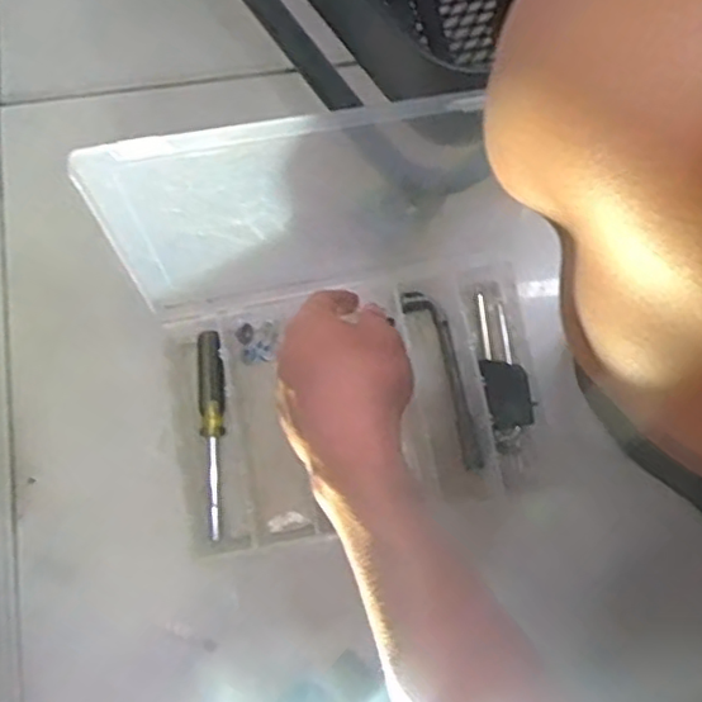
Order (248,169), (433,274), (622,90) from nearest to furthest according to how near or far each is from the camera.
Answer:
(622,90), (248,169), (433,274)

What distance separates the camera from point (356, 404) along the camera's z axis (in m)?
0.377

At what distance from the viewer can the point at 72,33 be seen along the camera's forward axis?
63.6cm

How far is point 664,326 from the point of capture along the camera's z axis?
8.65 inches

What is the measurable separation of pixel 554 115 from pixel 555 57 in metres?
0.015

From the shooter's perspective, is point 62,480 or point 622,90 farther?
point 62,480

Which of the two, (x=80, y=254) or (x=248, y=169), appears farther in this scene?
(x=80, y=254)

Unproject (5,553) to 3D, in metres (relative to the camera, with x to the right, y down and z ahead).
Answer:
(-0.256, 0.150, 0.544)

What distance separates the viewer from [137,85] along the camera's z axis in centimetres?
61.9

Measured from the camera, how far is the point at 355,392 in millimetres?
382

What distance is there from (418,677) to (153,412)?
312 millimetres

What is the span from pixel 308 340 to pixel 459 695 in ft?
0.637

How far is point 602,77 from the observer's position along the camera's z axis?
190mm

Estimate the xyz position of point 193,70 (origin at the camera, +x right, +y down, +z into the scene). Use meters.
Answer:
(-0.134, -0.238, 0.621)

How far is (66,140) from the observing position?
0.588m

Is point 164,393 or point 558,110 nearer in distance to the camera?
point 558,110

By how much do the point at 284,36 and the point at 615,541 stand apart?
1.460 feet

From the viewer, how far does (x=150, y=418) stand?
1.831 ft

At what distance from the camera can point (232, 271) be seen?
53.5 centimetres

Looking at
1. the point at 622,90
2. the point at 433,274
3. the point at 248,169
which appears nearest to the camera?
the point at 622,90

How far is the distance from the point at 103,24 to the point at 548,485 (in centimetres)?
53.7

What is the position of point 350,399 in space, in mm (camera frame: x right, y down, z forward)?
(0, 25, 380)

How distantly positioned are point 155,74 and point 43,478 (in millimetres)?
345
